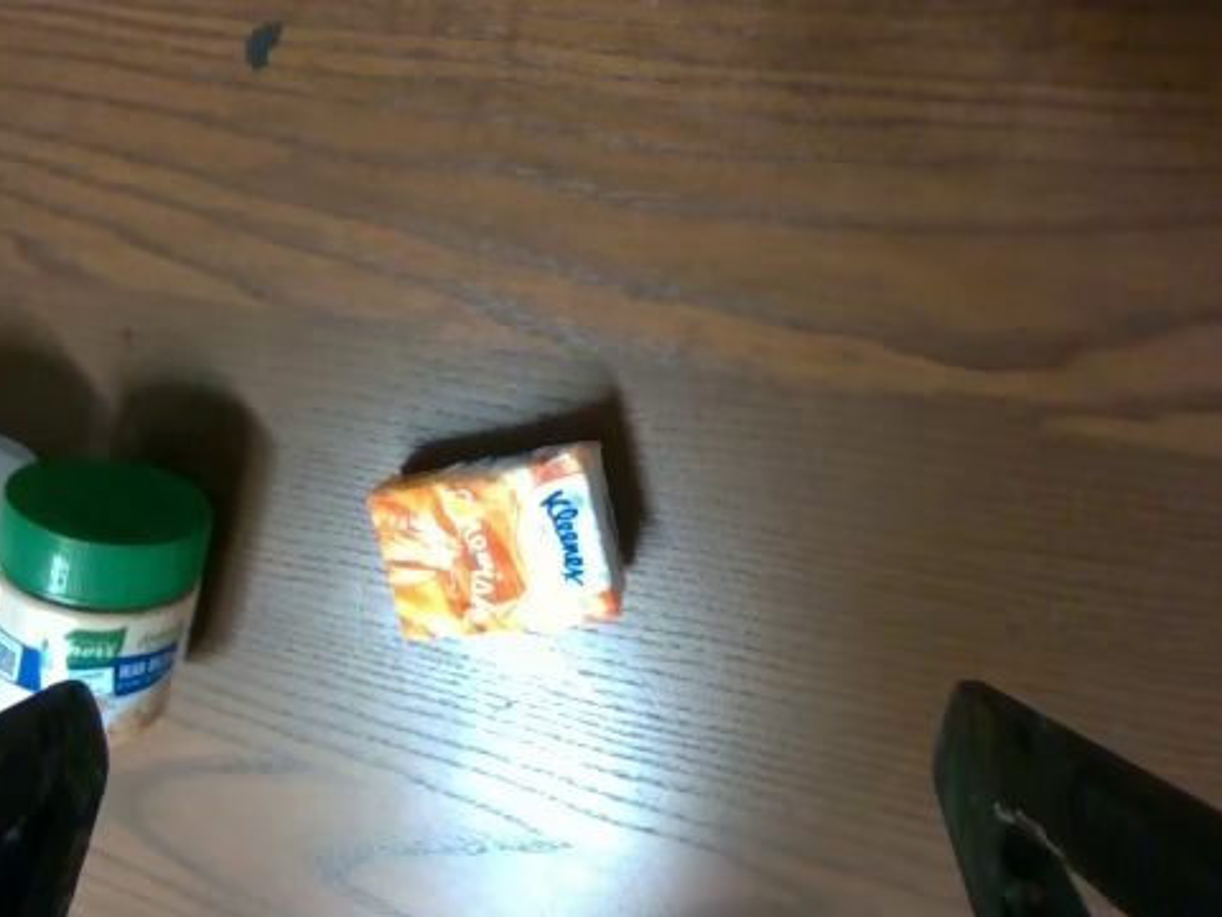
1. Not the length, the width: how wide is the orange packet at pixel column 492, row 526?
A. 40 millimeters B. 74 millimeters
B
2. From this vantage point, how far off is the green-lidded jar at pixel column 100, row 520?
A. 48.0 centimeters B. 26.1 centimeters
B
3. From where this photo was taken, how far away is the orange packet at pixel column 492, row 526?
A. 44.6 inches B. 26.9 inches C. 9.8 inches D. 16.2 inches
C
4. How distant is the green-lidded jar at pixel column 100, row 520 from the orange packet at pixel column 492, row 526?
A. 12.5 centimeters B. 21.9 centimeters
A
